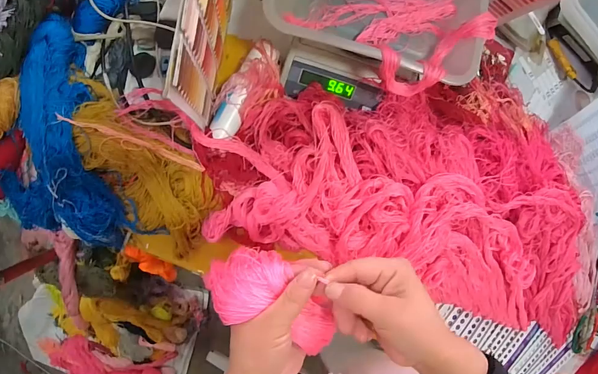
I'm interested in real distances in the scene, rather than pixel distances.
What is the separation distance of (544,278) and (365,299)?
50.7 centimetres

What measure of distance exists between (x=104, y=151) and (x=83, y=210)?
3.67 inches

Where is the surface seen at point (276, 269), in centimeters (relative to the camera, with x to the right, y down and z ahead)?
(-1.7, 6.2, 27.9)

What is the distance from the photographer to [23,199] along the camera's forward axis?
1.535 ft

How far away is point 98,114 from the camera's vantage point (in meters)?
0.45

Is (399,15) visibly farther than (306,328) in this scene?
Yes

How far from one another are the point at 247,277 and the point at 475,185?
347 millimetres

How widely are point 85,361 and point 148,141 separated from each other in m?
0.94

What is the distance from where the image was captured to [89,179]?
0.47 metres

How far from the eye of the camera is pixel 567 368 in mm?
638

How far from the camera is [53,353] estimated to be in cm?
102.3

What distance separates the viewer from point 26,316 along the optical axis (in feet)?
3.19

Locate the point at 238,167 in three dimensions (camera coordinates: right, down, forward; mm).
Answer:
(-84, -28, 525)

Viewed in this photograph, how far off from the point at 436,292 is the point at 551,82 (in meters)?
0.47

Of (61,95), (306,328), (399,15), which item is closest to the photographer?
(306,328)

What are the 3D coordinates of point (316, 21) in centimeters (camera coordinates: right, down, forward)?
(2.2, -22.4, 47.3)

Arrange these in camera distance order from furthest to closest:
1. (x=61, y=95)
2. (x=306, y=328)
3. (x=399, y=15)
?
(x=399, y=15)
(x=61, y=95)
(x=306, y=328)

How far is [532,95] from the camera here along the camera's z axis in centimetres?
59.2

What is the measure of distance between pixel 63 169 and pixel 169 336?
766 mm

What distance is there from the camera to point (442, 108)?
52.3 centimetres

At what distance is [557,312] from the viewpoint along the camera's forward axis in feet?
1.90

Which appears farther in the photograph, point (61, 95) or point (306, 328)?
point (61, 95)
